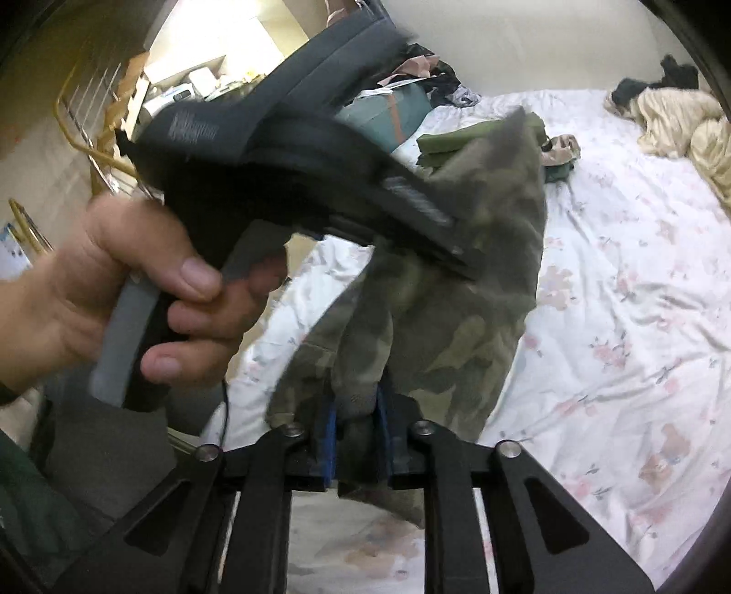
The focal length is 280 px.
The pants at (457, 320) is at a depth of 14.3 centimetres.
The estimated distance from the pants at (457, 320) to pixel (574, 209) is 39.7 centimetres.
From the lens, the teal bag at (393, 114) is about 78.5 centimetres away.
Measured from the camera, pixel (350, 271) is 45.6 centimetres away.
